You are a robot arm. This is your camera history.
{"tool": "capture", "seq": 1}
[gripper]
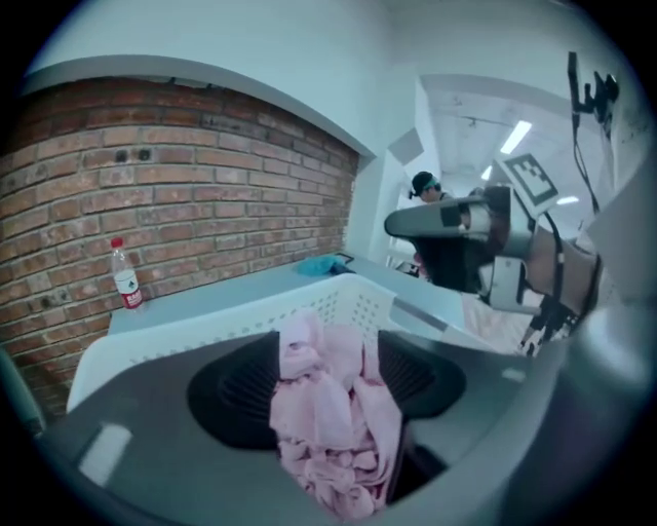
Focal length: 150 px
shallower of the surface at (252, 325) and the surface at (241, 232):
the surface at (252, 325)
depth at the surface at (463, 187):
3.788 meters
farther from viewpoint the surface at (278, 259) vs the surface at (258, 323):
the surface at (278, 259)
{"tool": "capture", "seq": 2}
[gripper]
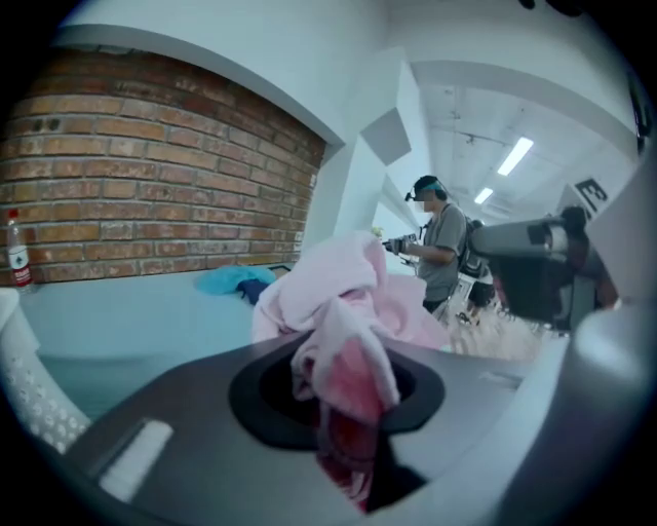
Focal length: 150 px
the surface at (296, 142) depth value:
0.601 meters
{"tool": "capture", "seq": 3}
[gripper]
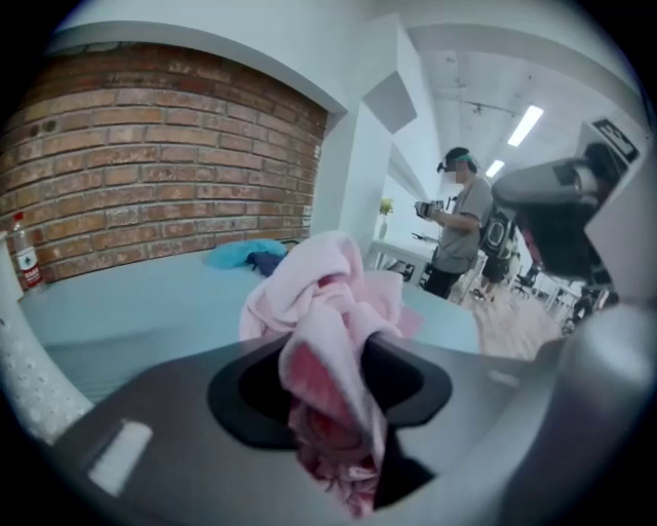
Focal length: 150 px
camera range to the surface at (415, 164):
1.454 meters
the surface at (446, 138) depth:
2.501 meters
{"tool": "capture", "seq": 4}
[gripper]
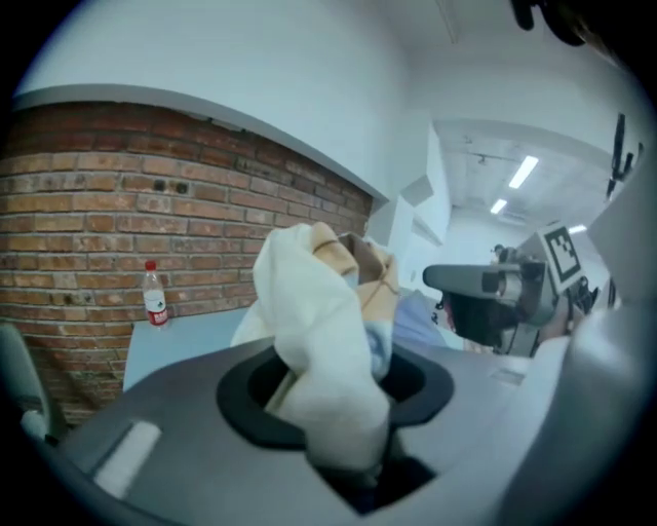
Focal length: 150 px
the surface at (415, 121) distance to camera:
0.807 meters
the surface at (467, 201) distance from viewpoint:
3.674 meters
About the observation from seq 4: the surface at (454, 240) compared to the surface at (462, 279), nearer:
the surface at (462, 279)
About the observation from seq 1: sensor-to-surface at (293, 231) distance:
0.736 meters
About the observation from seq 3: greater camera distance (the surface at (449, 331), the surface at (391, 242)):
the surface at (391, 242)
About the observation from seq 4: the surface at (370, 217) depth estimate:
1.111 meters
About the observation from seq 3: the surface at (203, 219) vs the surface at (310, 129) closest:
the surface at (203, 219)
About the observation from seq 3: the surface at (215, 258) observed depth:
0.406 meters
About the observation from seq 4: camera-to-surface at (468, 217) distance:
3.874 meters
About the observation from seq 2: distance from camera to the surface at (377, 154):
0.804 meters
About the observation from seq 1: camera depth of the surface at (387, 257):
1.413 meters
